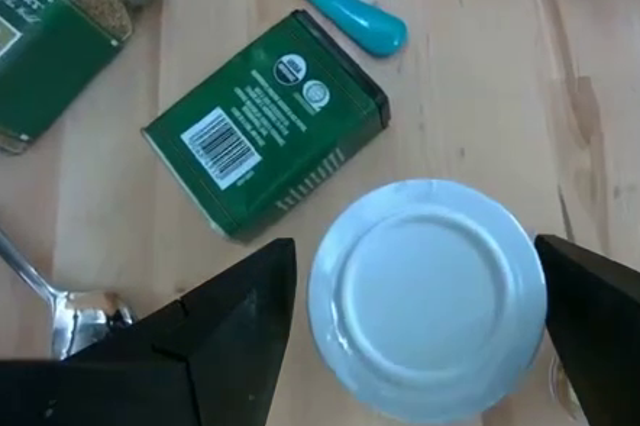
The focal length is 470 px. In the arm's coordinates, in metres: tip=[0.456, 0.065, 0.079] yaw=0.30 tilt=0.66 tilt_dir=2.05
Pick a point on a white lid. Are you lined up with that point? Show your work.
White lid: pixel (424, 297)
Where the gripper would land if lowered vertically: (426, 263)
Offset right in the picture ≈ 0.001 m
Offset up in the picture ≈ -0.009 m
Picture right, in the arm's axes = (cos(yaw), sin(yaw)) = (cos(0.30), sin(0.30)) = (0.955, 0.296)
Picture up, in the arm's axes = (-sin(yaw), cos(yaw)) = (-0.296, 0.955)
Move = offset right × picture right + offset up × picture up = 0.001 × (0.955, 0.296) + (-0.009) × (-0.296, 0.955) = (0.004, -0.008) m
New position = tip + move = (0.456, 0.065) + (0.004, -0.008) = (0.460, 0.057) m
Distance to move = √(0.004² + (-0.008)²) = 0.009 m
Lined up (within 0.02 m)? 0.009 < 0.02, so yes
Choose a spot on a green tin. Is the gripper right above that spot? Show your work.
Green tin: pixel (267, 120)
Where the gripper would land if lowered vertically: (426, 263)
Offset right in the picture ≈ -0.062 m
Offset up in the picture ≈ 0.061 m
Picture right, in the arm's axes = (cos(yaw), sin(yaw)) = (cos(0.30), sin(0.30)) = (0.955, 0.296)
Picture up, in the arm's axes = (-sin(yaw), cos(yaw)) = (-0.296, 0.955)
Move = offset right × picture right + offset up × picture up = -0.062 × (0.955, 0.296) + 0.061 × (-0.296, 0.955) = (-0.077, 0.040) m
New position = tip + move = (0.456, 0.065) + (-0.077, 0.040) = (0.379, 0.105) m
Distance to move = √((-0.077)² + 0.040²) = 0.087 m
Lined up (within 0.02 m)? 0.087 ≥ 0.02, so no
